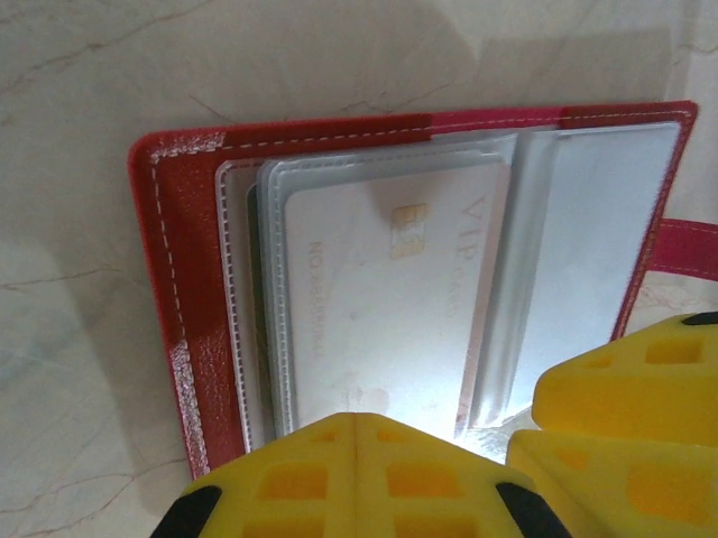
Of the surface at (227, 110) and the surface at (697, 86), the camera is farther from the surface at (697, 86).
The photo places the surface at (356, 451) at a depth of 7.3 centimeters.
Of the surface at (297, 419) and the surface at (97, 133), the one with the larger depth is the surface at (297, 419).
